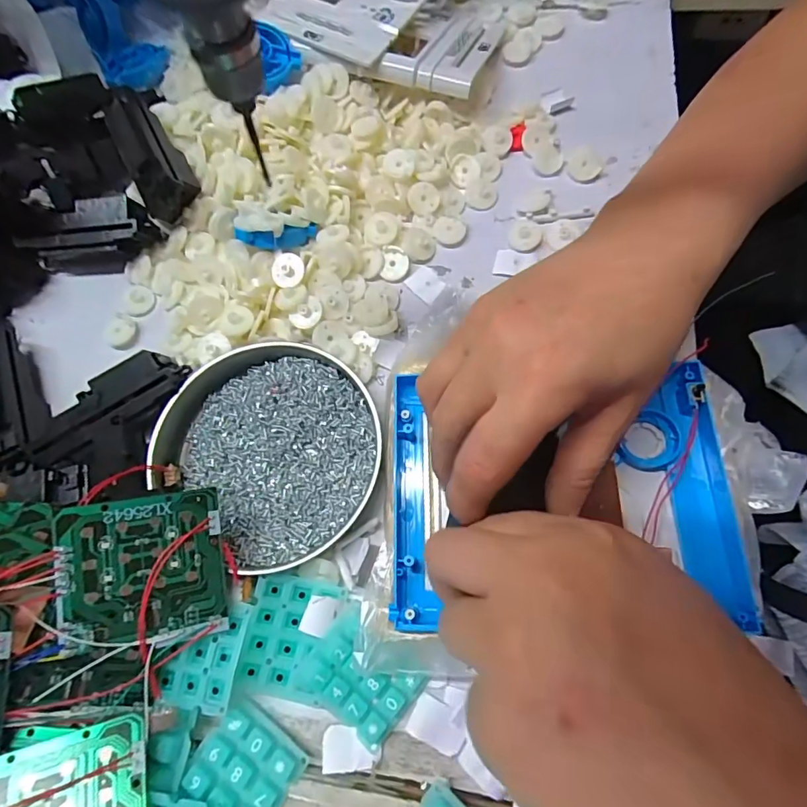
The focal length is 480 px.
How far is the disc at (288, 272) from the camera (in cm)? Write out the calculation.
Opposite edges: (288, 252), (288, 288)
Actual span ≈ 2.5 cm
Span in the image = 288 - 252 = 36 px
Distance = focal length · actual span / span in the image = 480 · 2.5 / 36 = 33.3 cm
